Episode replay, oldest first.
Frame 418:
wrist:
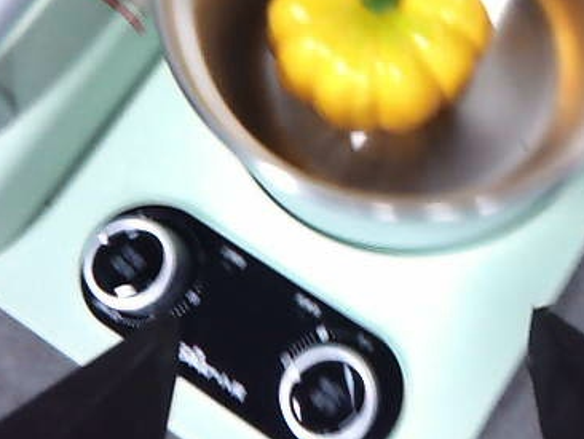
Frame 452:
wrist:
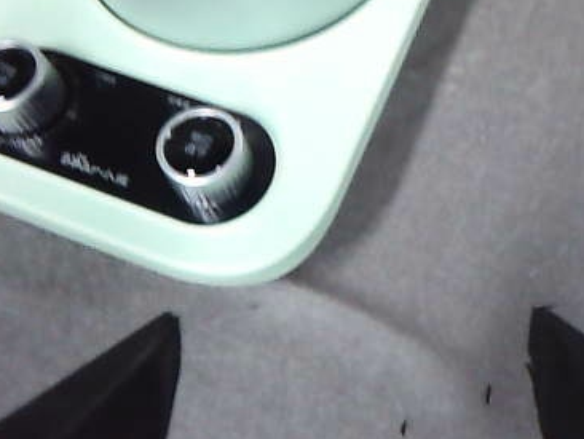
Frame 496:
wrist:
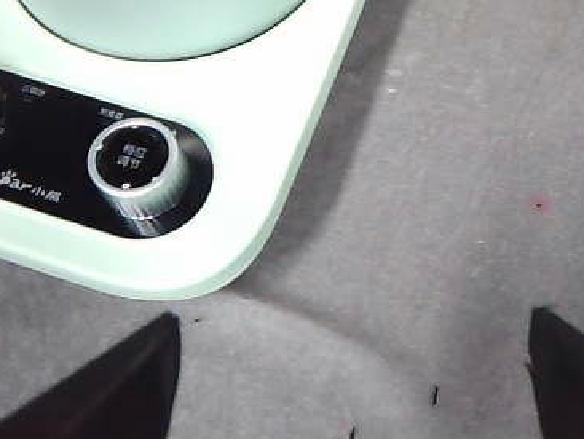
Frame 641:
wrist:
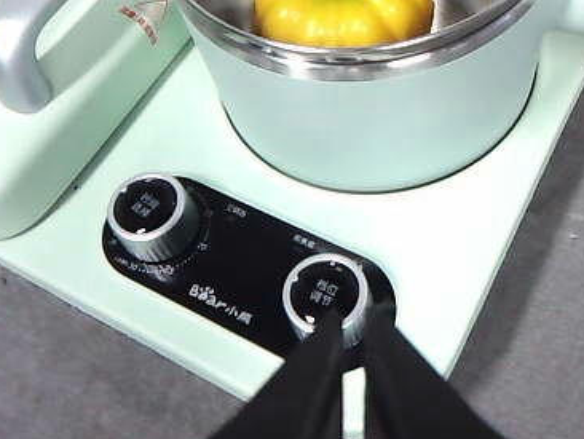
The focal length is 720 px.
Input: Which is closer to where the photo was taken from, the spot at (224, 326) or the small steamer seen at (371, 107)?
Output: the small steamer seen at (371, 107)
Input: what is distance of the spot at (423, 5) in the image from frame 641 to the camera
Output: 304 millimeters
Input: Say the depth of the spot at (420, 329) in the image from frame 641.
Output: 279 millimeters
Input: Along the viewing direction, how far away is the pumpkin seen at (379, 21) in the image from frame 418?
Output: 235 millimeters
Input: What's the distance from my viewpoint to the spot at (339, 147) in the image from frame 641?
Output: 283 millimeters
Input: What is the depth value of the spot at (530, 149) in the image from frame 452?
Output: 333 millimeters
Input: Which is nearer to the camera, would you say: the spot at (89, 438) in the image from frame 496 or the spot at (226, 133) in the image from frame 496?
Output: the spot at (89, 438) in the image from frame 496
